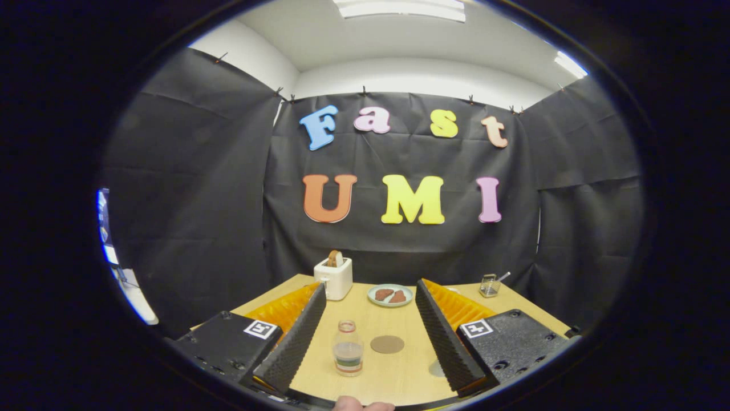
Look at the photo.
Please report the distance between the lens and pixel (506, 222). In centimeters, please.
84.4 centimeters
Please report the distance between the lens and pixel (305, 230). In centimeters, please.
99.0 centimeters
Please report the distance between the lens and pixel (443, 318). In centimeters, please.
8.6 centimeters
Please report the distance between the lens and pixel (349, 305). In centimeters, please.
62.4 centimeters
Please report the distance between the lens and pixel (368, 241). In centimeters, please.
94.3 centimeters
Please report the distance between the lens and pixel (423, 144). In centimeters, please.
93.1 centimeters
